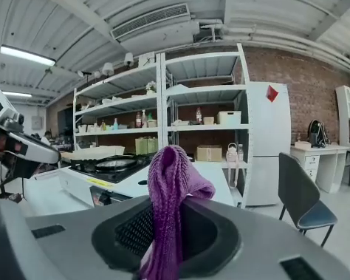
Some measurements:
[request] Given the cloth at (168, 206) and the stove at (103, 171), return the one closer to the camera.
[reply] cloth
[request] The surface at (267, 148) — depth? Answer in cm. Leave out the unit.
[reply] 108
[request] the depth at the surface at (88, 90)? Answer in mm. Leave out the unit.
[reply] 1663
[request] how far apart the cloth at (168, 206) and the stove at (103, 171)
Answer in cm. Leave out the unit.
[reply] 25
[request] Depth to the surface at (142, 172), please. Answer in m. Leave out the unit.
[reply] 0.25
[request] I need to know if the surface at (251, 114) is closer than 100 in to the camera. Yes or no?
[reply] yes
